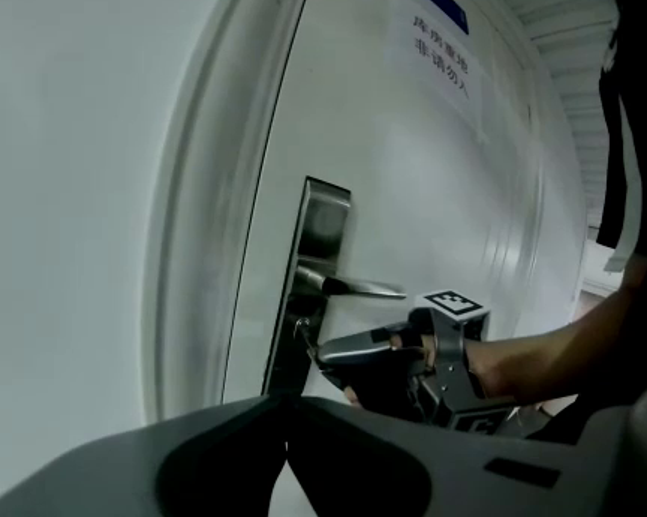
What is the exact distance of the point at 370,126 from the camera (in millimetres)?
326

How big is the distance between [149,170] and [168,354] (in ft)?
0.667

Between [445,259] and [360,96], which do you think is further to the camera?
[445,259]

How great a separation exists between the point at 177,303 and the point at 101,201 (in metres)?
0.137

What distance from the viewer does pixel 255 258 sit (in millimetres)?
269

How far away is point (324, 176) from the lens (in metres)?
0.300

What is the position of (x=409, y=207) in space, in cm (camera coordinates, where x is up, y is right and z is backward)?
(8.7, 14.7, -38.5)

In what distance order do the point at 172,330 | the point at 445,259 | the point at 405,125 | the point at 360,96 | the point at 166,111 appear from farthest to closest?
the point at 445,259
the point at 405,125
the point at 360,96
the point at 172,330
the point at 166,111

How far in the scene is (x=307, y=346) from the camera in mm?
314

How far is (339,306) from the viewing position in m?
0.342

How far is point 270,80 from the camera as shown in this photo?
0.796 feet

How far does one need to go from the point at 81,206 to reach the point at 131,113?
0.359 ft

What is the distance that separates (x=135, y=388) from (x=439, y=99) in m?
0.692

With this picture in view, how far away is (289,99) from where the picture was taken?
0.263m

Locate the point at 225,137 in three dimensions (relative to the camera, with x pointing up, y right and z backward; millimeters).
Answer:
(135, -101, -219)

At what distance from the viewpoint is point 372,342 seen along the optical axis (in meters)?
0.216

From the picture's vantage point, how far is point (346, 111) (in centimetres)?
30.4

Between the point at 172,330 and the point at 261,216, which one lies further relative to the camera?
the point at 261,216

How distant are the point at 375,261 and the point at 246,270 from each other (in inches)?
7.95

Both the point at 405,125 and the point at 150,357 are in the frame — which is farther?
the point at 405,125

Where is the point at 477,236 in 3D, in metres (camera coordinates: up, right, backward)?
(0.060, 0.369, -0.513)

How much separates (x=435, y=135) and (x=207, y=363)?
538mm

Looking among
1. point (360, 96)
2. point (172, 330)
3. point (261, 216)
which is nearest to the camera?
point (172, 330)
